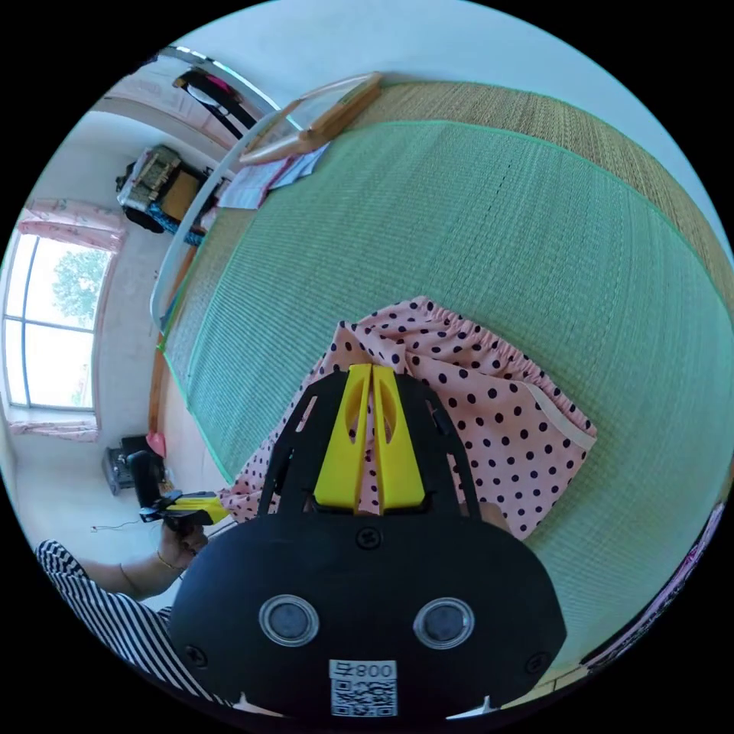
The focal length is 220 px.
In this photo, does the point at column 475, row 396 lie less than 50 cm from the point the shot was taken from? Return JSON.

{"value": true}

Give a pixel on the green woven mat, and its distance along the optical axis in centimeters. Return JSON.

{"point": [458, 214], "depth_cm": 25}

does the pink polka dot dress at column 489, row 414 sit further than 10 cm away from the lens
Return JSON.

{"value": true}

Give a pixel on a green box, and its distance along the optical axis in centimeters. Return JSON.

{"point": null, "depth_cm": null}

